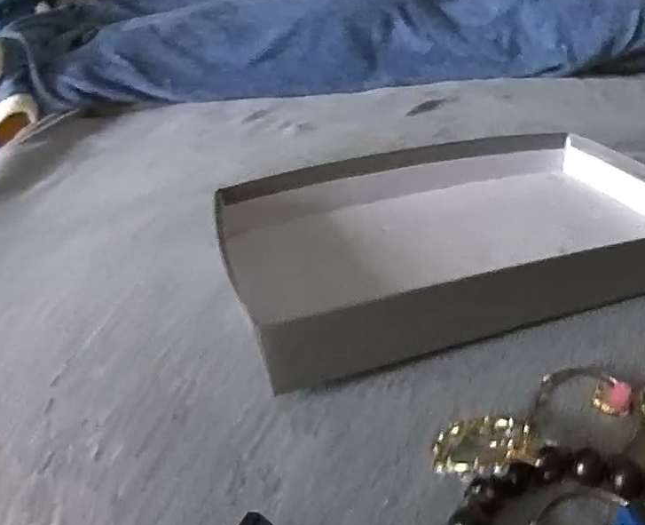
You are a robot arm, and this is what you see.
depth from camera for the surface at <287, 360> Answer: About 221 mm.
What's the camera depth reading for the surface at <376, 115>? Answer: About 641 mm.
closest to cam between the surface at <459, 195> and the surface at <143, 385>? Answer: The surface at <143, 385>.
Taking the surface at <152, 479> as the closer one, how much farther is the surface at <428, 42>? Answer: About 722 mm.
If I'm looking through this camera, how far away is the surface at <43, 256>? Answer: About 434 mm.
